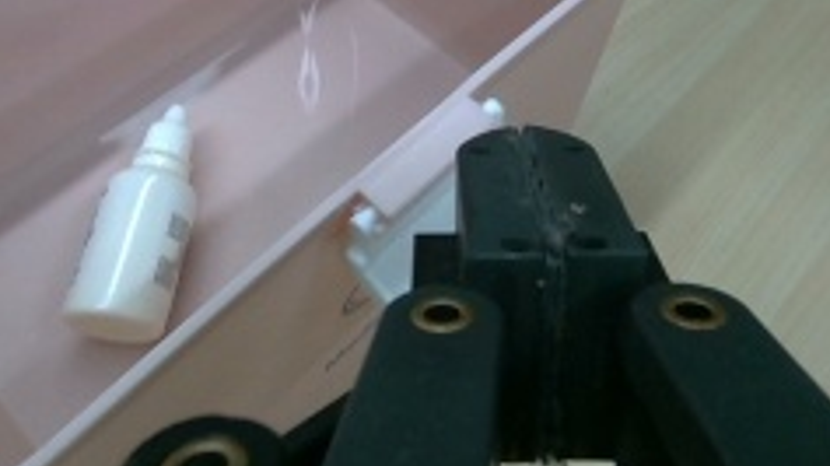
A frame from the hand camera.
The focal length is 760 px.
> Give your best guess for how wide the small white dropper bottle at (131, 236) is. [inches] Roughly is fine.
1
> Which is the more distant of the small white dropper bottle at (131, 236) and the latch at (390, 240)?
small white dropper bottle
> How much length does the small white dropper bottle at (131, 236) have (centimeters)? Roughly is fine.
8
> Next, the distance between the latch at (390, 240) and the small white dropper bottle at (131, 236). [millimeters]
134
